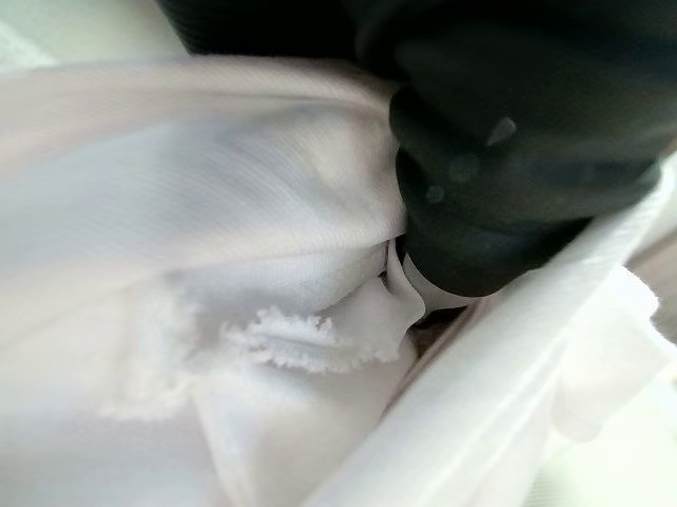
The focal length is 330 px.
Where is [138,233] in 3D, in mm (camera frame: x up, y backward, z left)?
(10, -81, 52)

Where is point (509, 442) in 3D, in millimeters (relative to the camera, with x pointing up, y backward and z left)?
(-43, -82, -41)

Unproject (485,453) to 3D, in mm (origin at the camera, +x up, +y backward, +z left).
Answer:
(-43, -76, -33)

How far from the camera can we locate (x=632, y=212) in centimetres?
7.2

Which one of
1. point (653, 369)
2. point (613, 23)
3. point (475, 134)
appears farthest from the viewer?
point (653, 369)

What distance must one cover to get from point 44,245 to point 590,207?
0.126 meters

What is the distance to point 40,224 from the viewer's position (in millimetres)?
79

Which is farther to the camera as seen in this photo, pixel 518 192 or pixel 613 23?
pixel 518 192

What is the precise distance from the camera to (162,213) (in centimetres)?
8.1

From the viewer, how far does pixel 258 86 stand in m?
0.071

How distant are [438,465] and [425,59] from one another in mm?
78

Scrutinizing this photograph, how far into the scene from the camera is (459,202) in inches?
2.79

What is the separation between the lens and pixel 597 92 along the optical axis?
4.9 centimetres

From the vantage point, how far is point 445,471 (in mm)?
70

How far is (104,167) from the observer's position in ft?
0.266

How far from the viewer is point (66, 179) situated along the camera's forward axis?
0.081 meters

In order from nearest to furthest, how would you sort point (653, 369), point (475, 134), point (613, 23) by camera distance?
point (613, 23) < point (475, 134) < point (653, 369)

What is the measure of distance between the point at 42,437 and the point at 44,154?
2.74 inches

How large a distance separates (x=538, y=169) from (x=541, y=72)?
0.058 feet

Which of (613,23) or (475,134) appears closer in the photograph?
(613,23)

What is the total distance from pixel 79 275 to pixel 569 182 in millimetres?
112

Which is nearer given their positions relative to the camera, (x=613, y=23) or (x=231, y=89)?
(x=613, y=23)

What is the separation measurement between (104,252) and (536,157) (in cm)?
9.8
